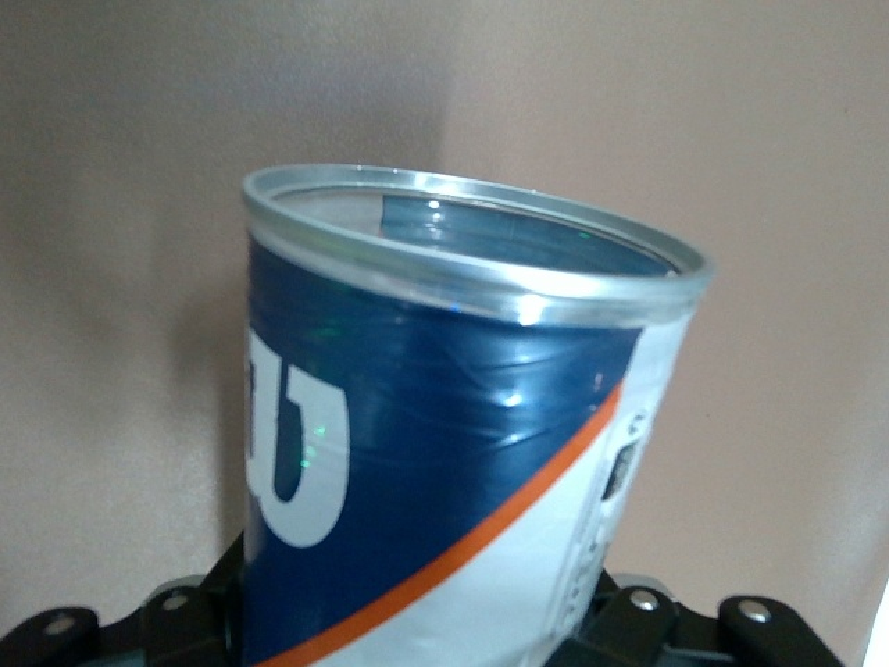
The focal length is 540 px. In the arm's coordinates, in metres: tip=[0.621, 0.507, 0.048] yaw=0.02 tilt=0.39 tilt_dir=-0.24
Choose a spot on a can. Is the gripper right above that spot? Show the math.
Can: pixel (459, 418)
Where the gripper would land: (376, 473)
Offset right in the image: about -0.014 m (measured parallel to the ground, though from here the point appears right of the landing spot)
Offset up in the image: about 0.062 m
Image right, in the arm's axes = (cos(yaw), sin(yaw)) = (cos(0.02), sin(0.02)) = (1.000, 0.020)
Image up, in the arm's axes = (-sin(yaw), cos(yaw)) = (-0.020, 1.000)
Move = offset right * image right + offset up * image up = -0.014 * (1.000, 0.020) + 0.062 * (-0.020, 1.000) = (-0.015, 0.062) m
New position = tip + move = (0.621, 0.507) + (-0.015, 0.062) = (0.606, 0.569) m
Distance to move = sqrt((-0.015)^2 + 0.062^2) = 0.064 m
Lined up (within 0.02 m)? 0.064 >= 0.02, so no
